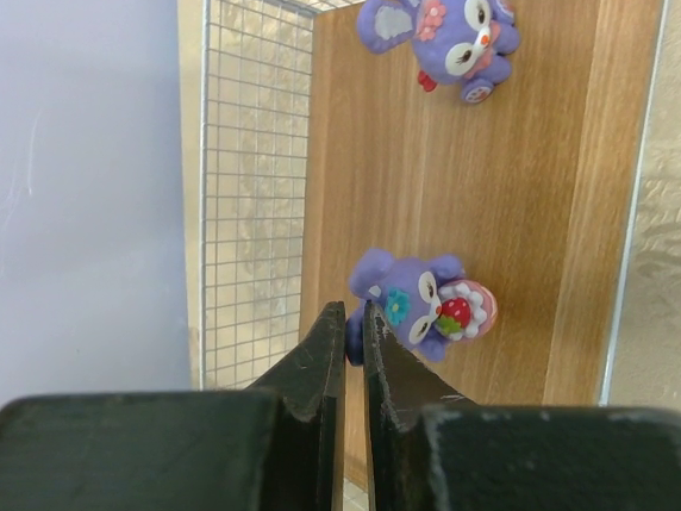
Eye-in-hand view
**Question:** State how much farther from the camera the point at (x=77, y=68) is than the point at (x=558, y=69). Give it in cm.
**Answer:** 22.6

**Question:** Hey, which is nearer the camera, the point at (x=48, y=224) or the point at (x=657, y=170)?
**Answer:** point at (x=657, y=170)

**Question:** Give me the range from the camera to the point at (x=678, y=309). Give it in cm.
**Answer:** 17.4

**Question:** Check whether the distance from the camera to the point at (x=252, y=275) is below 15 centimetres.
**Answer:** no

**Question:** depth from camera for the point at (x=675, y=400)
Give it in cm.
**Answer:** 17.6

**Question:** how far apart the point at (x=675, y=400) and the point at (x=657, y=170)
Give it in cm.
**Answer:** 9.0

